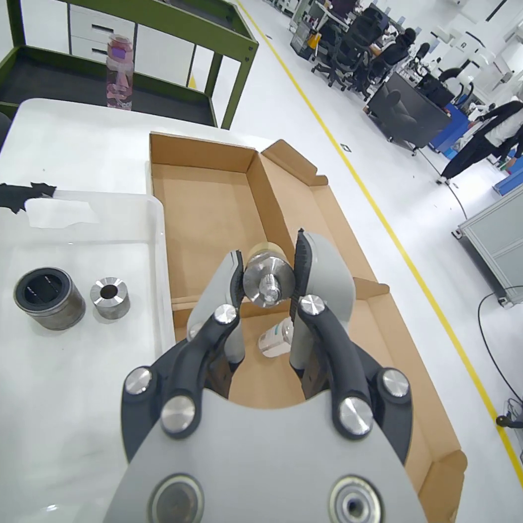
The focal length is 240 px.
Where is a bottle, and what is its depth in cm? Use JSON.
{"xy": [119, 60], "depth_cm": 62.8}
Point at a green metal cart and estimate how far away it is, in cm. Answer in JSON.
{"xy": [29, 71], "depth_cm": 66.4}
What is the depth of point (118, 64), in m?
0.639
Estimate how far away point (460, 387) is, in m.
1.383
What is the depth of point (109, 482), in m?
0.228
